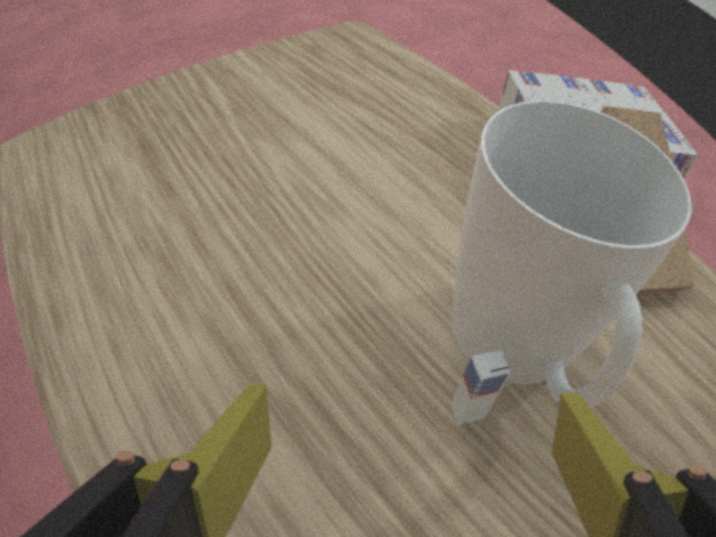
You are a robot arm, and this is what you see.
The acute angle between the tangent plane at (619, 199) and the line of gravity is 3°.
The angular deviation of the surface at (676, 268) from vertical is 62°.
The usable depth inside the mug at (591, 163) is 11 cm.
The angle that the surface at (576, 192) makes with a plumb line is 4°.
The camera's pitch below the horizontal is 51°.
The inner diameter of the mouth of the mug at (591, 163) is 9 cm.
